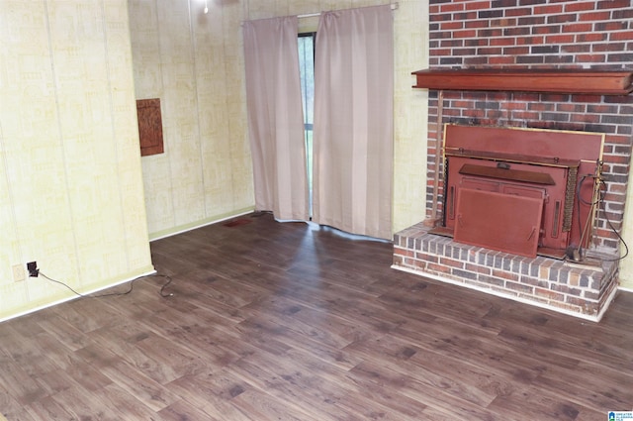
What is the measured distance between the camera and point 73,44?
3633mm

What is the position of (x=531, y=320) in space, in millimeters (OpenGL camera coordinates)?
(1323, -675, -3357)

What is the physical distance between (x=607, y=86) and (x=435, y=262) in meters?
1.60

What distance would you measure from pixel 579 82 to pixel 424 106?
1301 millimetres

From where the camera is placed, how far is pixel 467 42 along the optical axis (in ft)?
13.2

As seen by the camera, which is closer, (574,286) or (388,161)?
(574,286)

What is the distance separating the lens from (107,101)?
12.6 feet

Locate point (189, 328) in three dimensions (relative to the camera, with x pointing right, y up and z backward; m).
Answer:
(-0.79, -0.73, -3.39)

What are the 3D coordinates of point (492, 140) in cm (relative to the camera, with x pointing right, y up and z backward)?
(128, 51, -398)

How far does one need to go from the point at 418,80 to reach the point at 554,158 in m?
1.11

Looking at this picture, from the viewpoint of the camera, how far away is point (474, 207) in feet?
12.6

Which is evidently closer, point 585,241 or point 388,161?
point 585,241

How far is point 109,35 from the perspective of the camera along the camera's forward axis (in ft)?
12.5

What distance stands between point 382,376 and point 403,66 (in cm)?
264

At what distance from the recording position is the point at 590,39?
3480 millimetres

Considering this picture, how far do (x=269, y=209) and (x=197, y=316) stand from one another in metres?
2.37

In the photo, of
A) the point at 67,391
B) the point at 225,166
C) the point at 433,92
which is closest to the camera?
the point at 67,391

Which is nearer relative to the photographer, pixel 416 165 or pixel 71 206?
pixel 71 206

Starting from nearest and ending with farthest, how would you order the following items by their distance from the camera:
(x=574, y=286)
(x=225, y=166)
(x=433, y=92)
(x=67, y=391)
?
(x=67, y=391), (x=574, y=286), (x=433, y=92), (x=225, y=166)

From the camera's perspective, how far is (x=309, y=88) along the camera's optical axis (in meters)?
5.27

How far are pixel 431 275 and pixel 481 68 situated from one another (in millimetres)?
1553

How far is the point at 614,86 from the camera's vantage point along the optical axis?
3.20 meters

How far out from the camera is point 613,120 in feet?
11.4
